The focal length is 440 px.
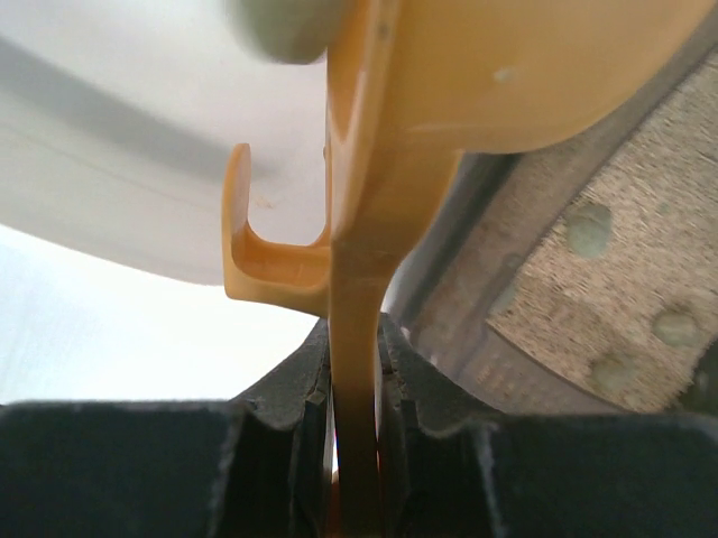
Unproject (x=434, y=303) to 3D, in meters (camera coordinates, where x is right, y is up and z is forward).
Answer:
(0.034, -0.016, 0.205)

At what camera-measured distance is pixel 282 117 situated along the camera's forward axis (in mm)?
224

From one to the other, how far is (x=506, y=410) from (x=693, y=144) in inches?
7.81

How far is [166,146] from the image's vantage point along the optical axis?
22.2 centimetres

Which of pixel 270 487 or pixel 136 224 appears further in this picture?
pixel 136 224

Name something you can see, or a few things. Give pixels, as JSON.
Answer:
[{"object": "yellow scoop", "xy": [494, 67]}]

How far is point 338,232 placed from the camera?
0.279ft

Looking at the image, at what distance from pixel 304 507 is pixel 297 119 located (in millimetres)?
199

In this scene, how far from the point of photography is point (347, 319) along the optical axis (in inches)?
3.64

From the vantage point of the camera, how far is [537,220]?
181 mm

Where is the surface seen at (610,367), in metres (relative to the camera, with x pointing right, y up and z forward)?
(0.175, -0.069, 0.307)

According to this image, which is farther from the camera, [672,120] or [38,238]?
[672,120]

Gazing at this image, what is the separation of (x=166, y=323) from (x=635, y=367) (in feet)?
1.055

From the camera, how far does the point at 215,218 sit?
0.226 metres

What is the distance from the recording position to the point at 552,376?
0.242 metres

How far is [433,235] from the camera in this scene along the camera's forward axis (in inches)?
8.54

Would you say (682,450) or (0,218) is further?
(0,218)

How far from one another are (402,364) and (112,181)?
0.606 feet
